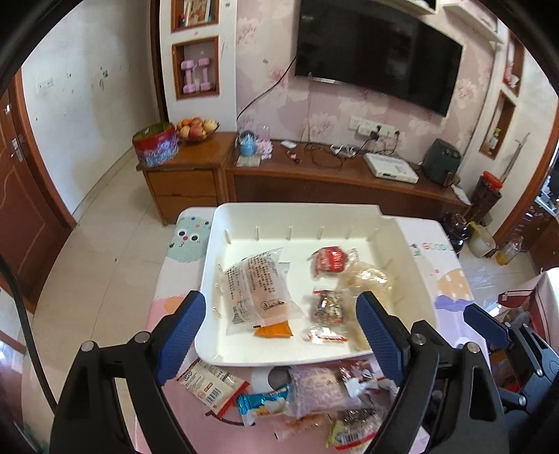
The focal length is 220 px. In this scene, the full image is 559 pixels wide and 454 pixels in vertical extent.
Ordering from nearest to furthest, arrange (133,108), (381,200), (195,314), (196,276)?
(195,314) < (196,276) < (381,200) < (133,108)

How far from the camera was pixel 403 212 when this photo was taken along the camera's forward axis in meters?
1.244

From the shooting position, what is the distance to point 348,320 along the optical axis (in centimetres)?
28.4

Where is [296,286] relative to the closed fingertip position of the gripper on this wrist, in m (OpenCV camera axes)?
(0.031, 0.046, 0.215)

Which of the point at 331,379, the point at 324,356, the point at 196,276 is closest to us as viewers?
the point at 331,379

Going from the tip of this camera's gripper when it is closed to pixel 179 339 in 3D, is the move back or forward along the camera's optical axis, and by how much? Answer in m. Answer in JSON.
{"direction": "back", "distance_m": 0.052}

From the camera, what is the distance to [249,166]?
3.662 ft

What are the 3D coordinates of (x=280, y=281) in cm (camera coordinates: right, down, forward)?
(0.3, 6.0, 28.7)

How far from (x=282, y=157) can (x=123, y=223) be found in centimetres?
122.5

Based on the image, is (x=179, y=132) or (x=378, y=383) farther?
(x=179, y=132)

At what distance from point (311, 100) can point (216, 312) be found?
1.295 meters

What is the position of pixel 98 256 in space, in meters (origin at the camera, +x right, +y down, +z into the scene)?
(-1.226, 0.135, 1.085)

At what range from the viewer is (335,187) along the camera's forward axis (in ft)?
3.786

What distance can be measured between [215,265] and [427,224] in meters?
0.518

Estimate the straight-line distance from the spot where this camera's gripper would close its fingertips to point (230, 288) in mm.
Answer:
176

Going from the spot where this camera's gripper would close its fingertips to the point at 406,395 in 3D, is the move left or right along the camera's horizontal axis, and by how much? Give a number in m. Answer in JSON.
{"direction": "right", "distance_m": 0.039}

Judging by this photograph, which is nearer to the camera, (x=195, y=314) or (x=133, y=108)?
(x=195, y=314)

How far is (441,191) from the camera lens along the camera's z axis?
3.732ft

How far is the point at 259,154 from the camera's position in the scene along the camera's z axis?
1.179 m

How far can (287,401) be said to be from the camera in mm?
208

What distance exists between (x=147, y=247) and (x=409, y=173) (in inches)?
67.78

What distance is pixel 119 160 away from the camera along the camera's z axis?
5.764 ft

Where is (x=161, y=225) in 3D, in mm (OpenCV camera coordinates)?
(-772, -73, 1286)

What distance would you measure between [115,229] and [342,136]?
5.707 feet

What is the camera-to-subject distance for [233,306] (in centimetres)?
27.4

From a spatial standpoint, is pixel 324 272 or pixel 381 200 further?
pixel 381 200

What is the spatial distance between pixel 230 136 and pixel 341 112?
2.324 feet
